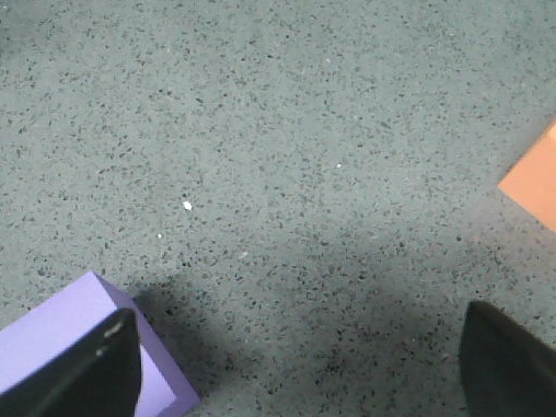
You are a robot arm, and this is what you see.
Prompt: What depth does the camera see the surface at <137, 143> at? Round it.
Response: ~12 inches

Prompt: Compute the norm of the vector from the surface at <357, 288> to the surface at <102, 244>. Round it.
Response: ~5 inches

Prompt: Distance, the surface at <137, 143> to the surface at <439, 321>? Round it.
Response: ~7 inches

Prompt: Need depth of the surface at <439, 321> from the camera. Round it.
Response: ~10 inches

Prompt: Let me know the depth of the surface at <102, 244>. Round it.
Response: ~11 inches

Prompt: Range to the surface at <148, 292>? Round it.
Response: ~11 inches

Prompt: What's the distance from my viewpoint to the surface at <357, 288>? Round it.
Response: ~11 inches

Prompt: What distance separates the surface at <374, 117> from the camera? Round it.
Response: ~12 inches

